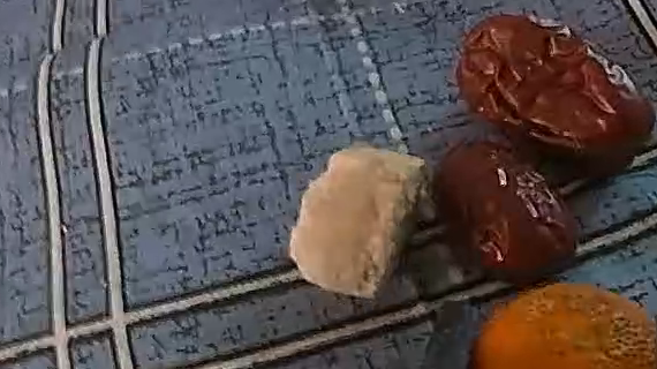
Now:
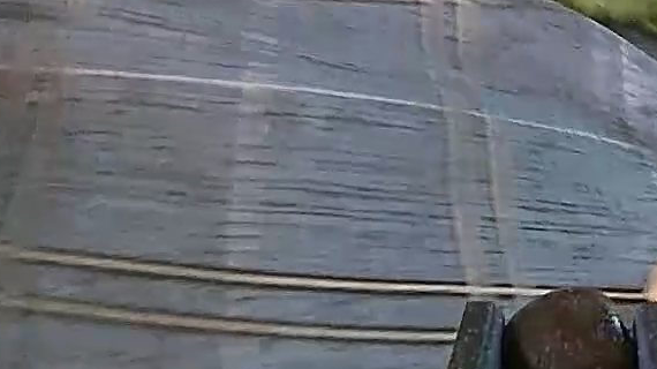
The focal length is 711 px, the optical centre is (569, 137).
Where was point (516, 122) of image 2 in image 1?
[133, 57]
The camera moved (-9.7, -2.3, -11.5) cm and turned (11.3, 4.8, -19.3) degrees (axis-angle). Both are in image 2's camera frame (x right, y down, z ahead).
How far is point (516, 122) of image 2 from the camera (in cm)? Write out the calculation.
Match in image 1: (133, 57)
Lens distortion: too large to triangulate
Depth ≈ 26.8 cm
